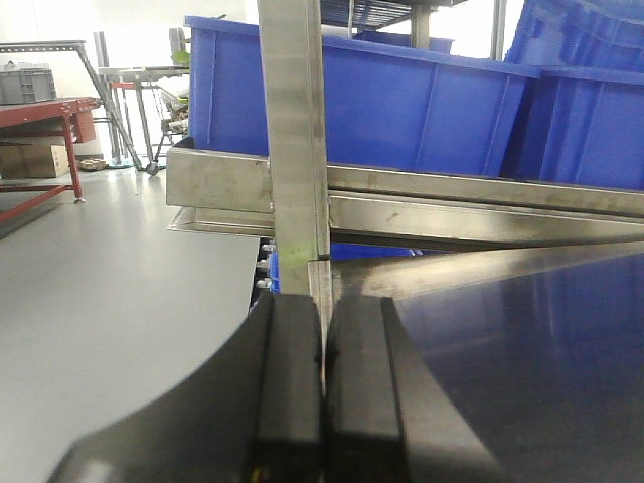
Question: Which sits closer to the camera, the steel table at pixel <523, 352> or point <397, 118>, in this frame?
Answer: steel table at pixel <523, 352>

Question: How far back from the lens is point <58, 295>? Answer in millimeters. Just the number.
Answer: 2050

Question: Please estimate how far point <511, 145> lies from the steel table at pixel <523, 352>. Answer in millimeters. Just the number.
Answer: 457

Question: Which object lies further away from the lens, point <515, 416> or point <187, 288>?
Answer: point <187, 288>

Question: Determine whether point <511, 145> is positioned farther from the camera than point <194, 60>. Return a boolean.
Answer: true

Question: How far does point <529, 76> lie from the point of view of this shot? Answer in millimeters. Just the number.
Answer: 677

